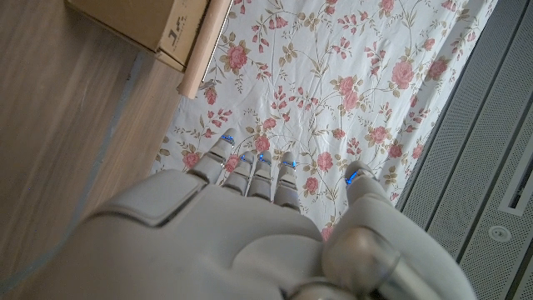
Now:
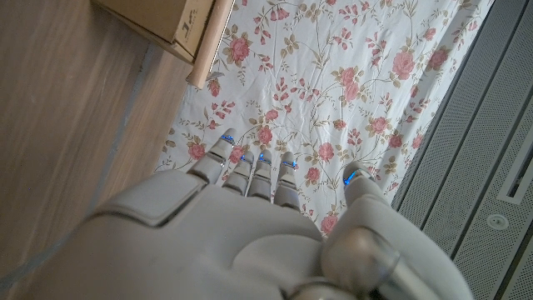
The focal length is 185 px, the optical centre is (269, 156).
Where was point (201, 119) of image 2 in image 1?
[196, 127]
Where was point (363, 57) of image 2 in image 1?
[362, 67]
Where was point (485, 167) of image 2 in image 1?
[486, 177]
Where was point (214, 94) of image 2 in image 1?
[210, 102]
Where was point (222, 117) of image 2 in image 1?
[219, 125]
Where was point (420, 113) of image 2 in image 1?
[419, 123]
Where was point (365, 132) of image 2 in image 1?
[364, 142]
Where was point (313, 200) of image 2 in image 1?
[312, 211]
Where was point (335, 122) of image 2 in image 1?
[334, 132]
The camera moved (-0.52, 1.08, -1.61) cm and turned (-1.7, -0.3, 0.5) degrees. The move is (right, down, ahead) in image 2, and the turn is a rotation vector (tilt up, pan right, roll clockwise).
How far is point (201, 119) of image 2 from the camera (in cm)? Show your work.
Same point in image 1: (196, 127)
Lens distortion: small
With the camera's turn undone = (196, 127) rotated by (1.7, 0.3, -0.5) degrees = (196, 122)
Disparity in x = 196 - 201 = -5 px, too small to triangulate
Depth ≈ 55.8 cm
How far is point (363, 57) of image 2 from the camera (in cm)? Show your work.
Same point in image 1: (362, 67)
Lens distortion: small, but non-square pixels can throw off triangulation
Depth ≈ 62.7 cm
